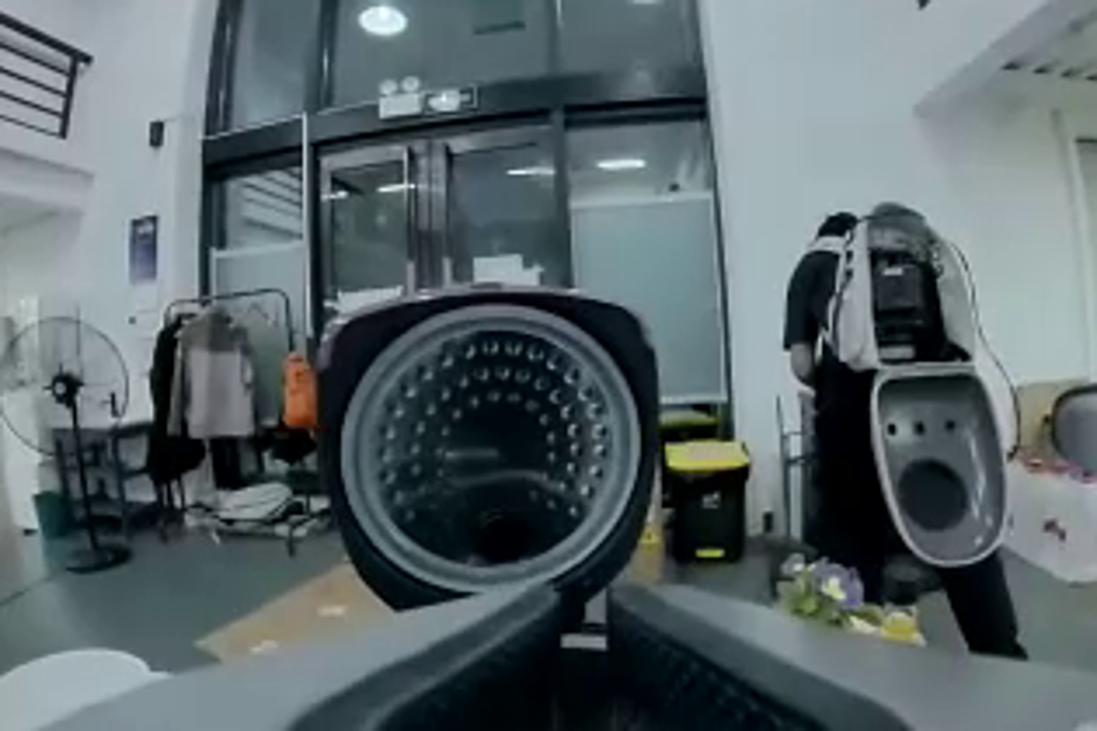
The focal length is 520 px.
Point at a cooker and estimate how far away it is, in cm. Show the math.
Location: (489, 436)
Opposite edges: (318, 452), (655, 438)
Size in the image = sqrt((655 - 318)^2 + (452 - 438)^2) = 337 px
True size ≈ 25.7 cm
Depth = focal length * true size / size in the image = 520 * 25.7 / 337 = 39.7 cm
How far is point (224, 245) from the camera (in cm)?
330.7
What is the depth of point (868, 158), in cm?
260.1
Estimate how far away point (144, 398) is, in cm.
297.8
